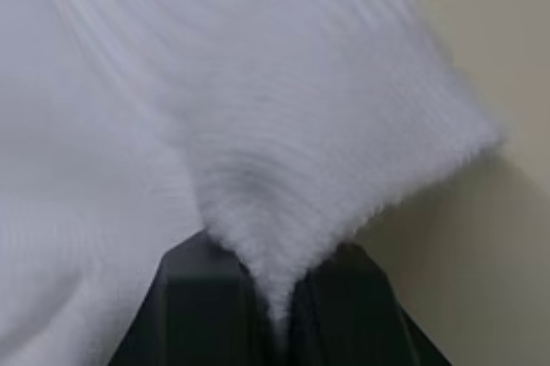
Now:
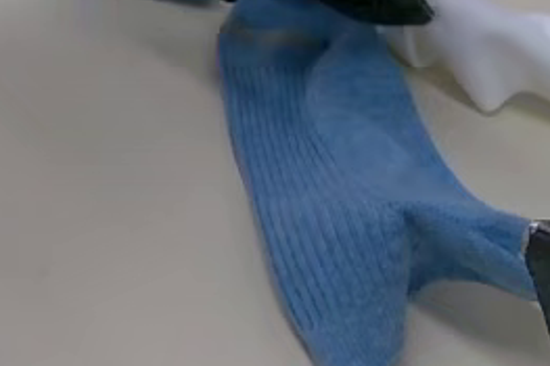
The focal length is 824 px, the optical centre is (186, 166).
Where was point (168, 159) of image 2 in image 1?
out of view
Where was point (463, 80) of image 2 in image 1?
out of view
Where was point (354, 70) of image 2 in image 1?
out of view
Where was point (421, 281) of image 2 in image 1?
out of view
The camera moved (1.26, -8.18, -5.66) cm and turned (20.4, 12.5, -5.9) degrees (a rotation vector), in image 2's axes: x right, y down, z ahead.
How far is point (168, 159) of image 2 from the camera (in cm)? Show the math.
Match in image 1: out of view, so can't triangulate
Depth ≈ 29.0 cm
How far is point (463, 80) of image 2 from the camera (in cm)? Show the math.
Match in image 1: out of view, so can't triangulate
Depth ≈ 31.6 cm
